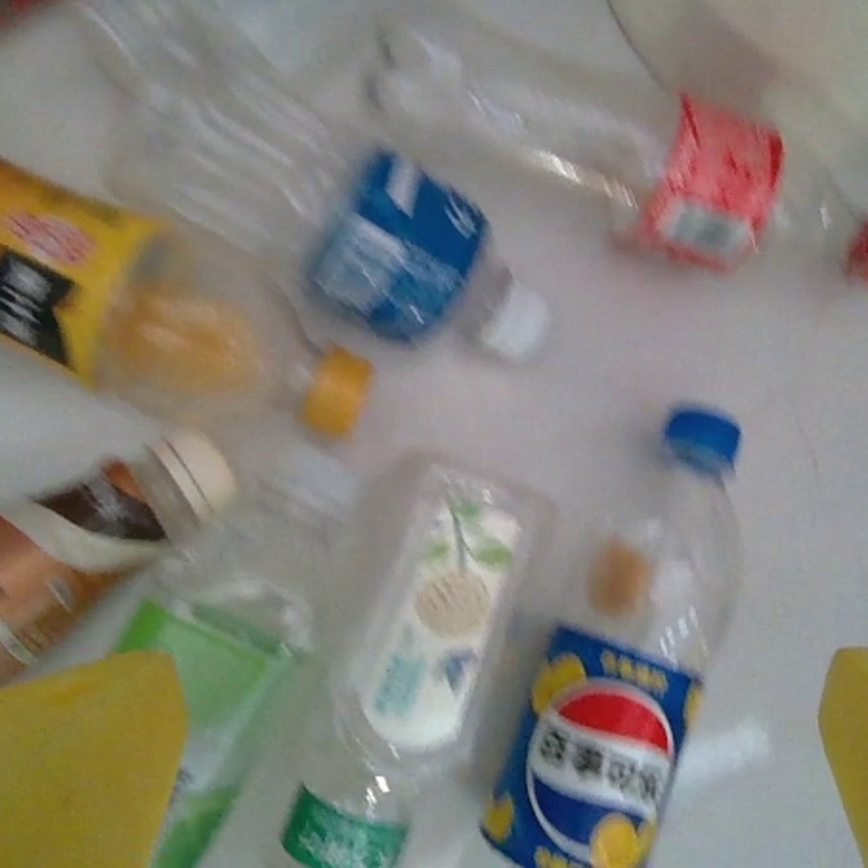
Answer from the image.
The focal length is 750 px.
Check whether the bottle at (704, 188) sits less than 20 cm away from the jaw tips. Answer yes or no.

No

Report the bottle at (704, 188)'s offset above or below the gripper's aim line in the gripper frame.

Up: 2.3 cm

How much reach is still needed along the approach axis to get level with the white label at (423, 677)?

Approx. 10.4 cm

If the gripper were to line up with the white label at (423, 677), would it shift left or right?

Left

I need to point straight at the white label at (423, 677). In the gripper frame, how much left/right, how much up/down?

Left: 2.3 cm; down: 10.4 cm

